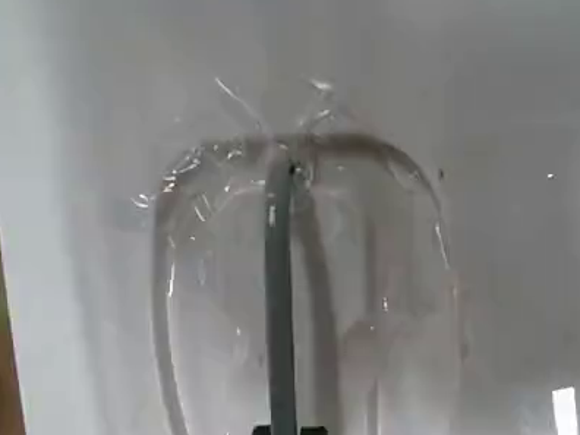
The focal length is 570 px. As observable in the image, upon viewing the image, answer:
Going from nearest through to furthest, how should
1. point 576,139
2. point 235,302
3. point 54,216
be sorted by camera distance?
point 576,139
point 235,302
point 54,216

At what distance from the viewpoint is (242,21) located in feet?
0.600

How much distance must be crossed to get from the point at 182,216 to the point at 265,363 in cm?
5.5

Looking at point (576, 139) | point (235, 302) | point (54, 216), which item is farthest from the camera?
point (54, 216)

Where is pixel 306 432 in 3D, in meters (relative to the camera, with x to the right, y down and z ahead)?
(0.004, 0.055, 0.141)

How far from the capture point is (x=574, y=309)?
16.5 cm

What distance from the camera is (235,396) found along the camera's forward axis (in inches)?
7.26

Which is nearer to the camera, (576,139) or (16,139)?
(576,139)

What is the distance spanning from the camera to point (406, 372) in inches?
6.96

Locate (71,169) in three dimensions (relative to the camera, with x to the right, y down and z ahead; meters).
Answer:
(-0.074, -0.016, 0.200)

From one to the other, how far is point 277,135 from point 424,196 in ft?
0.163

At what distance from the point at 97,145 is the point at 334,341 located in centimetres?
10.3

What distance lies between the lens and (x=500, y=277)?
6.76 inches

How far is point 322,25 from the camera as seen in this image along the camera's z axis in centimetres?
17.6

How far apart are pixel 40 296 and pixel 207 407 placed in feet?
0.244

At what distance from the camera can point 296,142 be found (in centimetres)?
17.9

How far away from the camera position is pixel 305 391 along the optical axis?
17.9cm

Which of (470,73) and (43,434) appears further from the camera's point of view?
(43,434)

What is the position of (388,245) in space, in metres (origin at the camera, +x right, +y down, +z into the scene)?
(0.031, 0.009, 0.173)

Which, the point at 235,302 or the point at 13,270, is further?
the point at 13,270

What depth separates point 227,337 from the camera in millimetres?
184

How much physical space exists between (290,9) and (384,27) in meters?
0.029

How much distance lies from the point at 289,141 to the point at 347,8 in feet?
0.142
